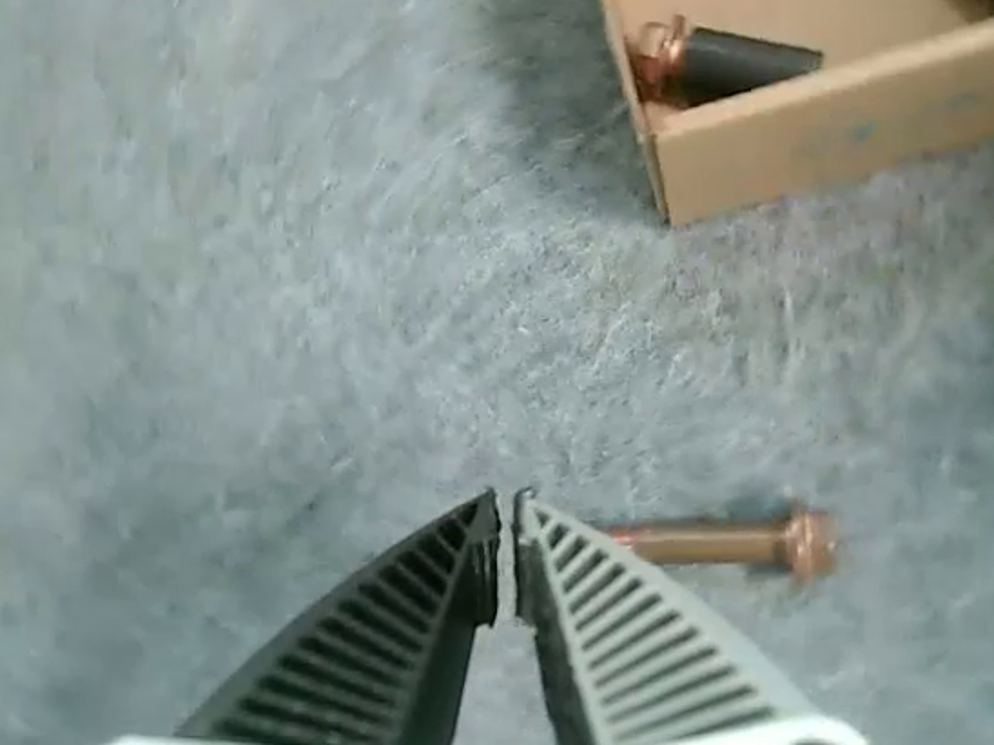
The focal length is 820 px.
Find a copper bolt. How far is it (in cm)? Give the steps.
Position in the image: (711, 541)
Endpoints: (629, 523), (834, 544)
Size in pixels = √((834 - 629)² + (544 - 523)²) = 206 px
Actual size ≈ 5.0 cm
Depth = focal length × actual size / size in pixels = 820 × 5.0 / 206 = 19.9 cm
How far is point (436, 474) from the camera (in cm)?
22.7
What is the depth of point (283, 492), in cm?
23.8
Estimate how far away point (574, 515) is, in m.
0.215
